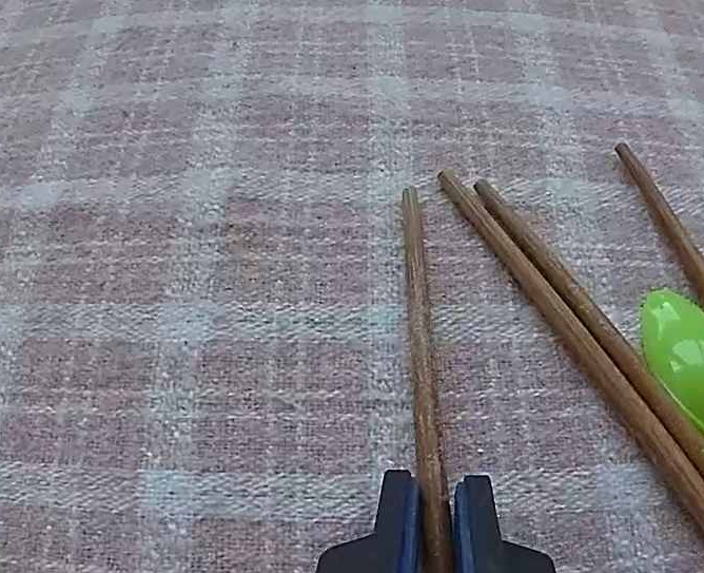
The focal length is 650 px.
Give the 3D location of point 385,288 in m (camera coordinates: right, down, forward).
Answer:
(0.008, 0.000, 0.151)

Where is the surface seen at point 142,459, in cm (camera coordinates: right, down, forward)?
(-4.5, 3.6, 13.0)

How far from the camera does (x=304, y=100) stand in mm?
183

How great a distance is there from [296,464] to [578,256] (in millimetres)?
86

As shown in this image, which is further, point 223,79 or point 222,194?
point 223,79

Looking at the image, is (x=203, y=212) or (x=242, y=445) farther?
(x=203, y=212)

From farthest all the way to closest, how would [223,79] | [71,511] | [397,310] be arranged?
[223,79], [397,310], [71,511]

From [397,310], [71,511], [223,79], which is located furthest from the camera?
[223,79]

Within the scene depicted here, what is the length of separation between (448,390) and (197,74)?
0.124 metres

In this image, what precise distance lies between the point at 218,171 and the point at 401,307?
0.203 ft

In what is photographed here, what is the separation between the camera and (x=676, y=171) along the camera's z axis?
173 millimetres

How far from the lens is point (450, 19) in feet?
0.675

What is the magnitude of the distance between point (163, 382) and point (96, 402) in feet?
0.055

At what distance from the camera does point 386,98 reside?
7.24 inches

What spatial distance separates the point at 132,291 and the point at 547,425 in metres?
0.101

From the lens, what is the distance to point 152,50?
0.198 meters

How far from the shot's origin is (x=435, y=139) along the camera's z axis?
17.6cm

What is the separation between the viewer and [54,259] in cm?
15.6

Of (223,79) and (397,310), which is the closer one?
(397,310)

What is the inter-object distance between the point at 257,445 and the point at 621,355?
0.274 feet

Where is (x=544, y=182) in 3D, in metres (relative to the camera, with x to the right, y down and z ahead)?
(0.051, -0.029, 0.169)

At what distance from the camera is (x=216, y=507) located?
0.409ft

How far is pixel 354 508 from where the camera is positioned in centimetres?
12.5
